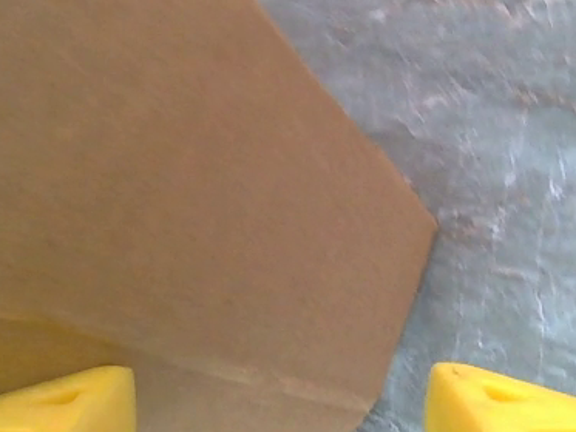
In the wrist camera view, aligning the jaws with the plain brown cardboard paper box at 62,158 takes a move of 1.1 inches left and 1.6 inches up.
